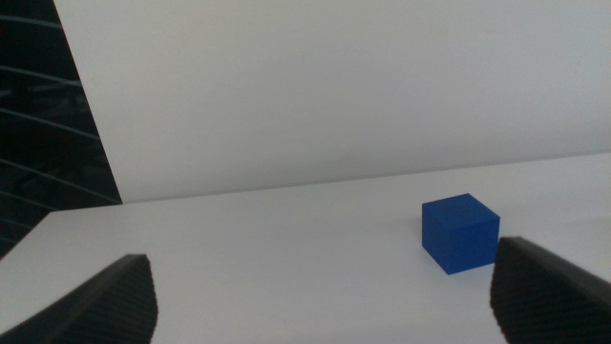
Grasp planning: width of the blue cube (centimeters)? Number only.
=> 7.6
